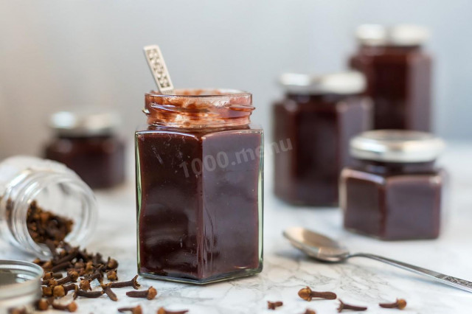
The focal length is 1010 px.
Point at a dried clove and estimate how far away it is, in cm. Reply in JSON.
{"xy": [315, 294], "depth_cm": 47.3}
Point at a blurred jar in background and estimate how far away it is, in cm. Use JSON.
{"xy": [316, 134], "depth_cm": 63.9}
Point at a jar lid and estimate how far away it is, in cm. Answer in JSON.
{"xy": [396, 146], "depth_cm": 56.8}
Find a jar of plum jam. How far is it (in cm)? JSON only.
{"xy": [199, 186], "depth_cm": 47.9}
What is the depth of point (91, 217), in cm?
55.8
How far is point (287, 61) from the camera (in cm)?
87.0
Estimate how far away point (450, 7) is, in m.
0.870
